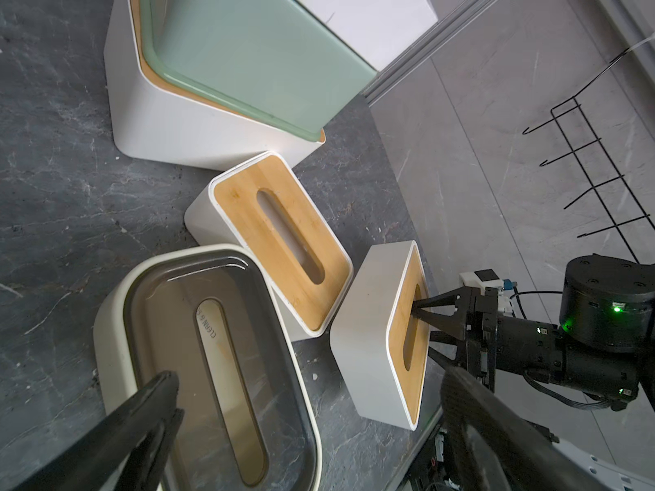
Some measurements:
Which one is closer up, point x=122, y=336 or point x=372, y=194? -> Closer: point x=122, y=336
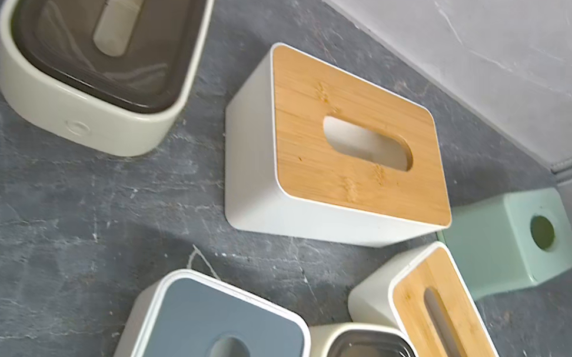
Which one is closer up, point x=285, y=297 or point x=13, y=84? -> Closer: point x=13, y=84
